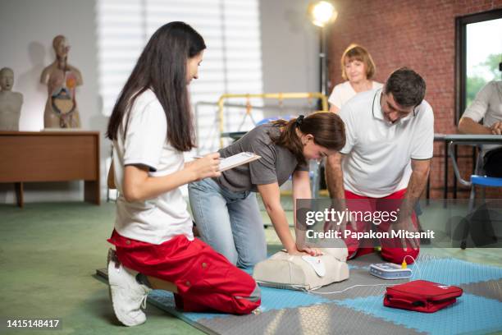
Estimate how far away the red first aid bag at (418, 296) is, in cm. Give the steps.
Edges: (385, 290), (456, 301)
True size ≈ 27.5 cm
Apparent size = √((456 − 385)² + (301 − 290)²) = 72 px
Focal length ≈ 610 px
Depth = focal length × true size ÷ apparent size = 610 × 27.5 ÷ 72 = 233.0 cm
